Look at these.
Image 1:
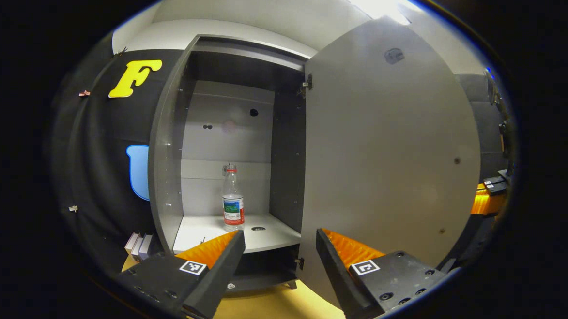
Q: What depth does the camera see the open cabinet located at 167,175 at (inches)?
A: The camera is 12.3 inches from the open cabinet located at 167,175.
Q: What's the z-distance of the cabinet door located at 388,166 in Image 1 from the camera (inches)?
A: The cabinet door located at 388,166 in Image 1 sits about 7.9 inches away.
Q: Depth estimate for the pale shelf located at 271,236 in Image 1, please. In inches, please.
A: About 16.2 inches.
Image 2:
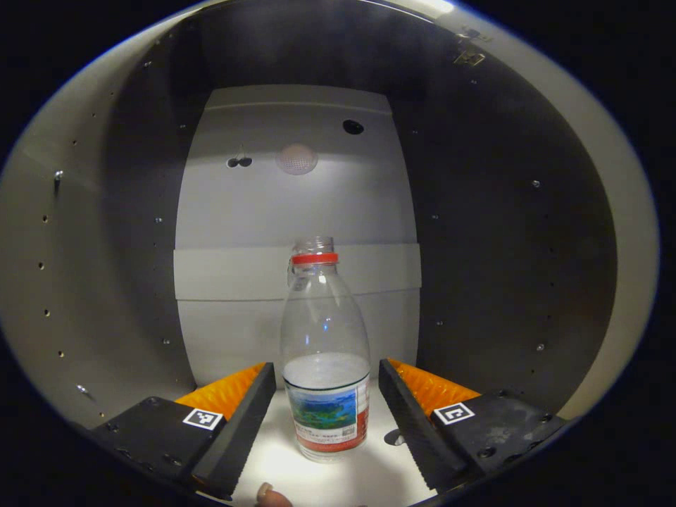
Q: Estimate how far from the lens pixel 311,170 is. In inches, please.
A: About 12.5 inches.
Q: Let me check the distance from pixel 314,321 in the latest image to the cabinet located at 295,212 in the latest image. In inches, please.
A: I'd say 8.1 inches.
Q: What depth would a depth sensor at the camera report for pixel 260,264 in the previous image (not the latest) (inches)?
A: The depth is 19.1 inches.
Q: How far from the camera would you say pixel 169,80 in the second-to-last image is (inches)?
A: Somewhere near 8.7 inches.
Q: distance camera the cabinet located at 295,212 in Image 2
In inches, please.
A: It's about 12.0 inches away.
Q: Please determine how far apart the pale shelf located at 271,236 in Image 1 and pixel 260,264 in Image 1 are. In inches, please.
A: It's about 9.3 inches.
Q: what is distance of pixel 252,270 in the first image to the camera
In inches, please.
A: Its depth is about 17.1 inches.
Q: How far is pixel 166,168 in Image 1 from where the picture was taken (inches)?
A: 12.0 inches.
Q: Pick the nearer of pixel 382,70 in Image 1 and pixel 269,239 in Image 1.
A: Pixel 382,70 in Image 1, it seems.
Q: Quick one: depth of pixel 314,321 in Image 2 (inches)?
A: Close to 5.5 inches.
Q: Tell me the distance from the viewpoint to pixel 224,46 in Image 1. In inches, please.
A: Looks like 12.3 inches.
